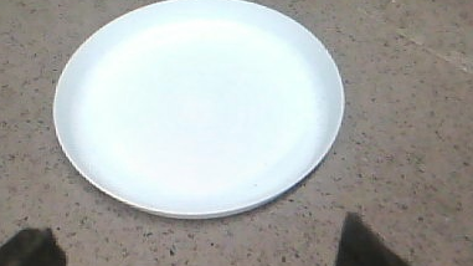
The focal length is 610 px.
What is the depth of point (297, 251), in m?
0.336
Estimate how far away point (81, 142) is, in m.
0.378
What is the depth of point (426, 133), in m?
0.381
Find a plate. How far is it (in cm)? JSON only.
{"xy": [199, 106], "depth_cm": 40.0}
